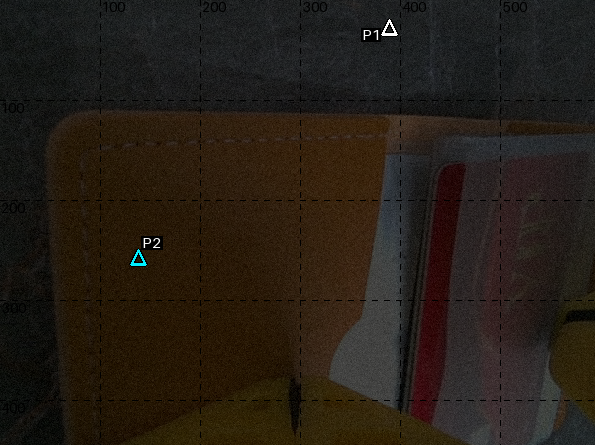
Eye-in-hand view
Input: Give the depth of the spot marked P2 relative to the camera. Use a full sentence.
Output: In this image, the depth of the spot marked P2 is roughly 6.7 cm.
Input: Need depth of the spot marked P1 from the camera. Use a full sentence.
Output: The distance between the lens and the spot marked P1 is 9.1 cm.
